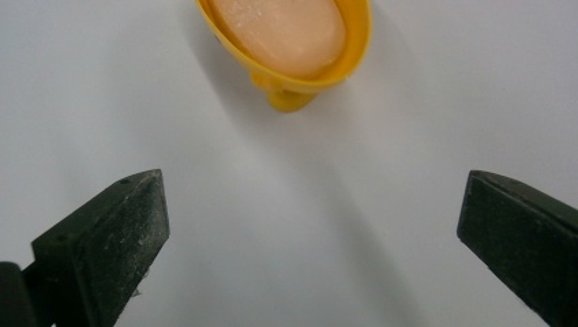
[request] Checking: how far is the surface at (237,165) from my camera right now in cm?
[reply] 17.6 cm
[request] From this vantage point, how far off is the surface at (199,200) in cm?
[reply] 17.3 cm
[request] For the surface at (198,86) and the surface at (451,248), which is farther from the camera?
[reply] the surface at (198,86)
